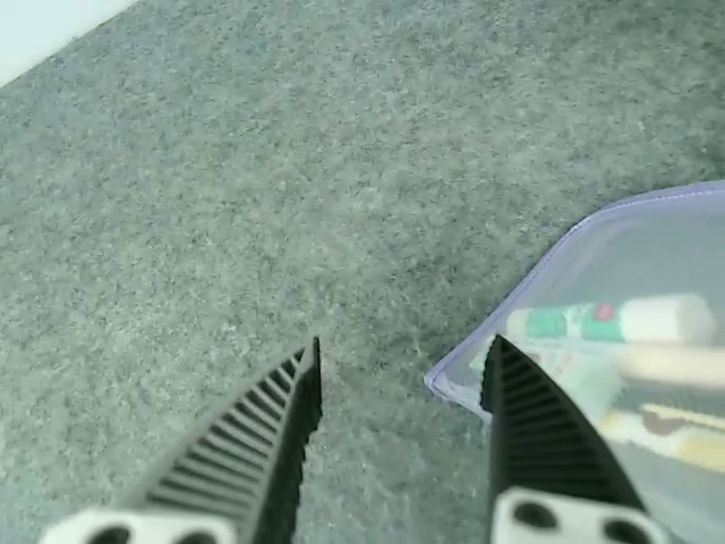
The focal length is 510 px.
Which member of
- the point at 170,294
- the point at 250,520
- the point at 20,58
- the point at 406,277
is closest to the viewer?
the point at 250,520

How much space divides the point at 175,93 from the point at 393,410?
0.268 m

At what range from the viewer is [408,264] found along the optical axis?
0.279m

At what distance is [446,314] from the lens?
264 millimetres

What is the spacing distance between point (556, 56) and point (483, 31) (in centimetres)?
5.0

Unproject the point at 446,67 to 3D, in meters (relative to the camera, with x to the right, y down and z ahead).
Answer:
(0.054, -0.129, 0.324)

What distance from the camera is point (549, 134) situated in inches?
11.45

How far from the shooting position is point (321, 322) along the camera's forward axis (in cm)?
27.6

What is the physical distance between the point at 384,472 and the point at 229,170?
0.205 meters

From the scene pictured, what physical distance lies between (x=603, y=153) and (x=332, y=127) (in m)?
0.159

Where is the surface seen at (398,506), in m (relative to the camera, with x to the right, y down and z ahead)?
(0.017, 0.107, 0.235)

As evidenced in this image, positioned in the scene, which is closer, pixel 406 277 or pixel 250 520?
pixel 250 520

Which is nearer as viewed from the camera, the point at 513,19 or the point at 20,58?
the point at 513,19

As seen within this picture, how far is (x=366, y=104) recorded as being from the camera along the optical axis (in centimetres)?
32.5

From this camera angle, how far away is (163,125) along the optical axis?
0.353m

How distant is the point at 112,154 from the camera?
35.3cm

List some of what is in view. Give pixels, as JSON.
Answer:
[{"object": "glue stick", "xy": [612, 321]}]

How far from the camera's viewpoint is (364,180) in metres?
0.304
